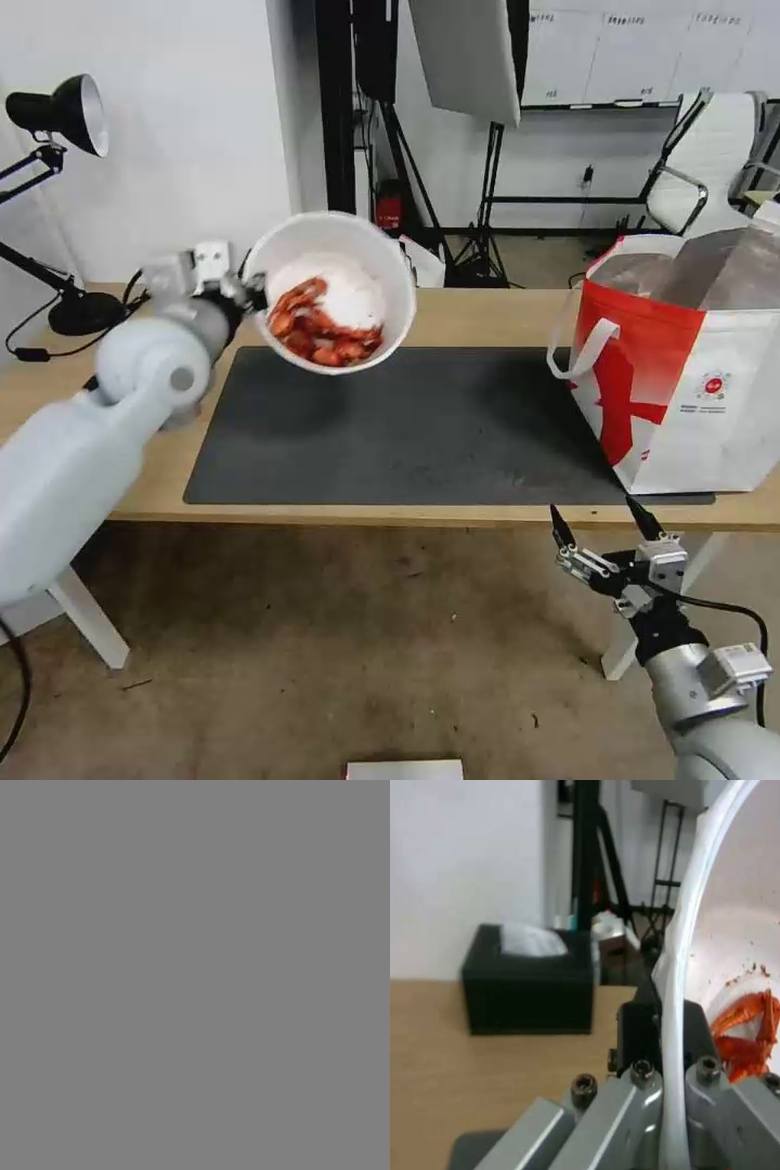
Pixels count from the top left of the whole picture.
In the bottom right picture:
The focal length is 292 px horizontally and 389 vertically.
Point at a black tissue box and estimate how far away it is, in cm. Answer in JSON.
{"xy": [527, 984], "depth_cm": 44.7}
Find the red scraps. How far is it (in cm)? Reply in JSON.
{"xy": [747, 1052], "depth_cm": 20.1}
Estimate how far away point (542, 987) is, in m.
0.455
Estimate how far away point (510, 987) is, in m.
0.445
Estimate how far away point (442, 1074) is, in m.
0.421
